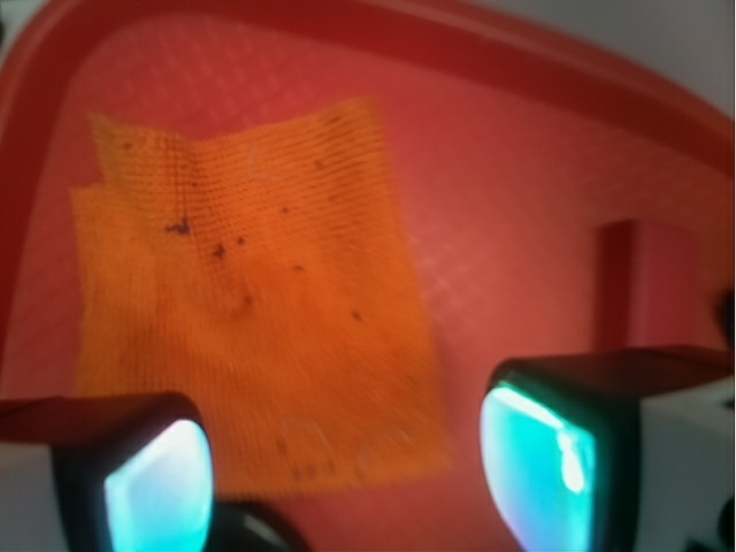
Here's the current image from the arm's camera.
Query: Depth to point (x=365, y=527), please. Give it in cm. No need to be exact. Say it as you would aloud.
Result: eleven centimetres
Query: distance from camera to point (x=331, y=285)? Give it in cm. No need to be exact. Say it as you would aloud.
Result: eleven centimetres
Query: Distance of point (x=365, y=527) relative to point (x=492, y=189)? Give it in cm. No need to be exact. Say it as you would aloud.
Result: eleven centimetres
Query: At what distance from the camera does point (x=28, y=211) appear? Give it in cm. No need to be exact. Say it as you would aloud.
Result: eleven centimetres
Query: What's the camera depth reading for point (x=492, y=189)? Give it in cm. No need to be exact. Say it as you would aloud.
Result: twelve centimetres
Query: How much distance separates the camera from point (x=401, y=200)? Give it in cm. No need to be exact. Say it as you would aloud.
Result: twelve centimetres
